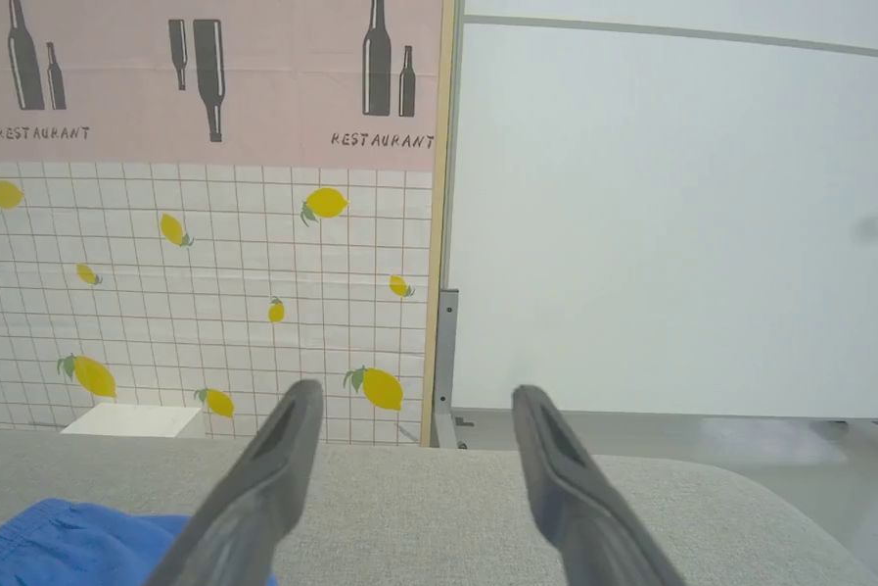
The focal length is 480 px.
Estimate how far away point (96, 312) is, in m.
0.925
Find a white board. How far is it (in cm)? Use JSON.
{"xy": [716, 189], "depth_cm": 96.5}
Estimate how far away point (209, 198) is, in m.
0.846
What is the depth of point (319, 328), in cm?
92.0
